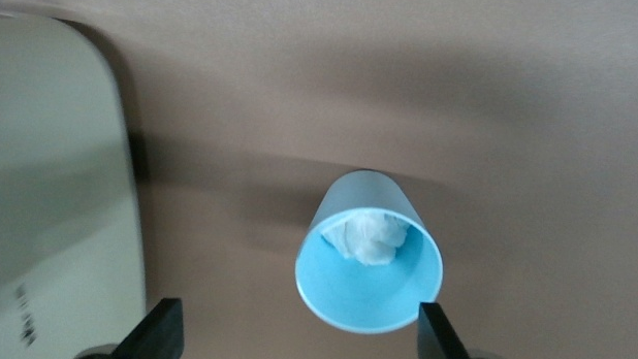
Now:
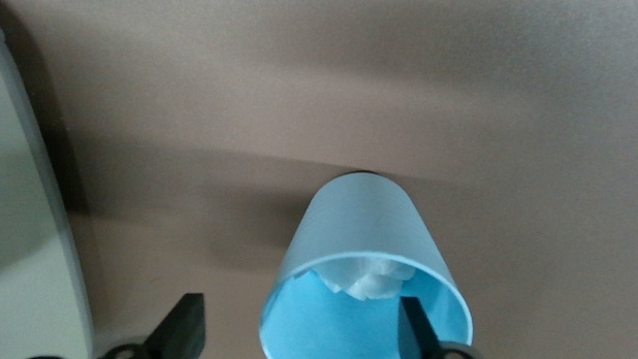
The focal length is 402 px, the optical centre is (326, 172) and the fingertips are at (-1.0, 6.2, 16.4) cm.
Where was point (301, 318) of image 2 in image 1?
[321, 277]
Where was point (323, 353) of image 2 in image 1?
[338, 299]
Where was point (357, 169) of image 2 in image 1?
[362, 168]
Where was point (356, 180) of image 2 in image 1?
[362, 175]
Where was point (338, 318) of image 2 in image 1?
[348, 277]
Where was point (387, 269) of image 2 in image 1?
[384, 236]
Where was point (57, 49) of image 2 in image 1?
[145, 75]
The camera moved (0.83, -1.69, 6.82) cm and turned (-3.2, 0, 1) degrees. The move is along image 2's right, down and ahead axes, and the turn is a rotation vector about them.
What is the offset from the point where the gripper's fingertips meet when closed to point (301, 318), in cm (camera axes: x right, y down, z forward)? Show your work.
Same point in image 1: (321, 277)
Lens distortion: small
Corrected for the turn = (321, 277) rotated by (3.2, 0, -1) degrees = (323, 253)
Disparity in y = 253 - 318 = -65 px
Pixels from centre = 253 - 172 = 81 px
Depth = (focal length * move down - pixels from centre * move ahead) / disparity = (402 * (-1.69) - 81 * 6.82) / (-65) = (-679.38 - 552.42) / (-65) = -1231.8 / (-65) = 19.0 cm
Right of the camera = (x - centre x) * depth / focal length = (301 - 326) * 19.0 / 402 = -1.2 cm
Down from the camera = (y - centre y) * depth / focal length = (318 - 172) * 19.0 / 402 = 6.9 cm
Offset = (right, down, depth) - fingertips = (-1.2, 6.9, 19.0) - (-1.0, 6.2, 16.4) = (-0.2, 0.7, 2.6) cm
Would closing now pinch that exact spot? no
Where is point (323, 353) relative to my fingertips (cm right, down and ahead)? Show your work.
Same point in image 1: (338, 299)
Lens distortion: small
Corrected for the turn = (338, 299) rotated by (3.2, 0, -1) degrees = (340, 274)
Disparity in y = 274 - 353 = -79 px
Pixels from centre = 274 - 172 = 102 px
Depth = (focal length * move down - pixels from centre * move ahead) / disparity = (402 * (-1.69) - 102 * 6.82) / (-79) = (-679.38 - 695.64) / (-79) = -1375.02 / (-79) = 17.4 cm
Right of the camera = (x - centre x) * depth / focal length = (323 - 326) * 17.4 / 402 = -0.1 cm
Down from the camera = (y - centre y) * depth / focal length = (353 - 172) * 17.4 / 402 = 7.8 cm
Offset = (right, down, depth) - fingertips = (-0.1, 7.8, 17.4) - (-1.0, 6.2, 16.4) = (0.9, 1.6, 1.0) cm
Would closing now pinch that exact spot? no
